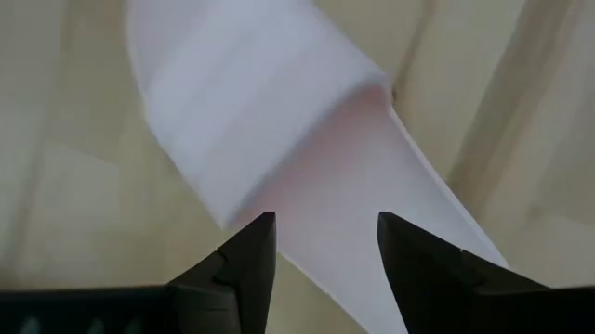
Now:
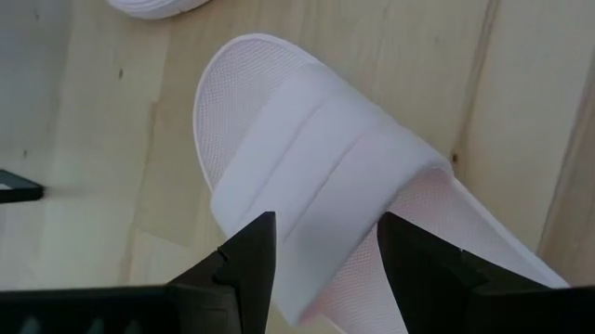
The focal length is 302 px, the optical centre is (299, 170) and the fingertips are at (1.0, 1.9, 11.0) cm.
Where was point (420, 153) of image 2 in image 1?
[361, 65]
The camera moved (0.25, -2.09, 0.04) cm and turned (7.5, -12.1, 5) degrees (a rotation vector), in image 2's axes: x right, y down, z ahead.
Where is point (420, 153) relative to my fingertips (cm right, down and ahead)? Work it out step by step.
In image 1: (361, 65)
Lens distortion: small
Corrected for the turn = (361, 65) rotated by (-7.5, 12.1, -5) degrees = (419, 95)
Shift in y = 95 - 153 = -58 px
Pixels from centre = 95 - 170 = -75 px
Depth = (focal length * move down - pixels from centre * move ahead) / shift = (302 * (-2.09) - (-75) * 0.04) / (-58) = (-631.18 - (-3)) / (-58) = -628.18 / (-58) = 10.8 cm
Right of the camera = (x - centre x) * depth / focal length = (420 - 299) * 10.8 / 302 = 4.3 cm
Down from the camera = (y - centre y) * depth / focal length = (153 - 170) * 10.8 / 302 = -0.6 cm
From the fingertips = (right, down, depth) - fingertips = (4.3, -0.6, 10.8) - (1.0, 1.9, 11.0) = (3.3, -2.5, -0.2) cm
Between the fingers? no
